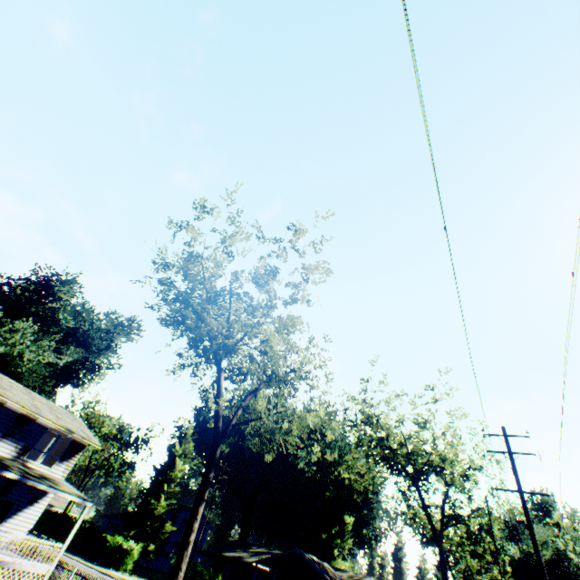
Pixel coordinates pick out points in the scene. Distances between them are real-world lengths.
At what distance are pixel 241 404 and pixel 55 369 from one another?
1173 inches

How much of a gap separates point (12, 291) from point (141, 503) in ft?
120

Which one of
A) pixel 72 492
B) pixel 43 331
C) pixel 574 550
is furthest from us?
pixel 574 550

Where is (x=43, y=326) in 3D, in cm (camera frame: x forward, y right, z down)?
(4134, -3521, 523)

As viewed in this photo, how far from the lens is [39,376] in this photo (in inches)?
1356

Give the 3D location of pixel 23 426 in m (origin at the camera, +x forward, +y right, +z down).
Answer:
(21.48, -19.77, 10.10)

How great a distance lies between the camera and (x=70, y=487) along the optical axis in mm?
21094

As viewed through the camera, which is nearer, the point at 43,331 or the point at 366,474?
the point at 43,331

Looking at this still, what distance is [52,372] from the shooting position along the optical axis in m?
36.8

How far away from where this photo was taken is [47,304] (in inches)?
1714

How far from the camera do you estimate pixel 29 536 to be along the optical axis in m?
17.2

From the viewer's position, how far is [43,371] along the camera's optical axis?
33.2 meters

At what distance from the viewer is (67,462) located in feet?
76.9

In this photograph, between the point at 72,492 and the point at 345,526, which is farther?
the point at 345,526

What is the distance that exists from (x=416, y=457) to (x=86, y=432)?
35513mm

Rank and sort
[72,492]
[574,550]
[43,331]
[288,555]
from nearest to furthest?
[72,492] < [288,555] < [43,331] < [574,550]

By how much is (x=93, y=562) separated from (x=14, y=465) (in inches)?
1066

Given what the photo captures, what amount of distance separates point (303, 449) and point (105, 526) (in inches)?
1794

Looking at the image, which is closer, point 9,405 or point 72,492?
point 72,492

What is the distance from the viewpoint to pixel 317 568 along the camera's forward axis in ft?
102

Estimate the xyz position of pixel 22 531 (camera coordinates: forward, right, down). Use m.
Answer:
(20.50, -18.93, 17.07)

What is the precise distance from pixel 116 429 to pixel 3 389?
41905mm

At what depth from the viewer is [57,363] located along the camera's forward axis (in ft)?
116
